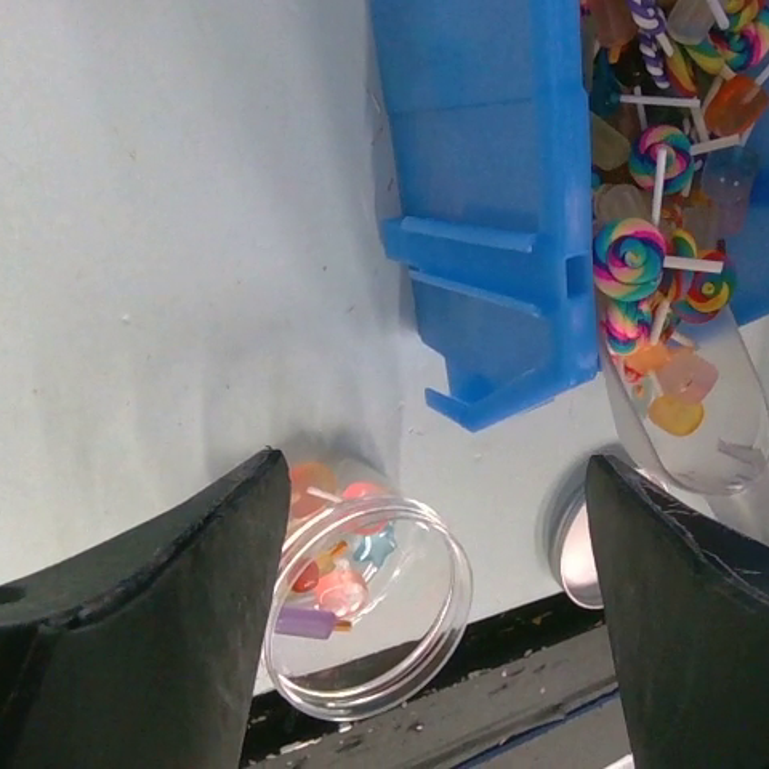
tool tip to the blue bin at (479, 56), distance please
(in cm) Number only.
12.0
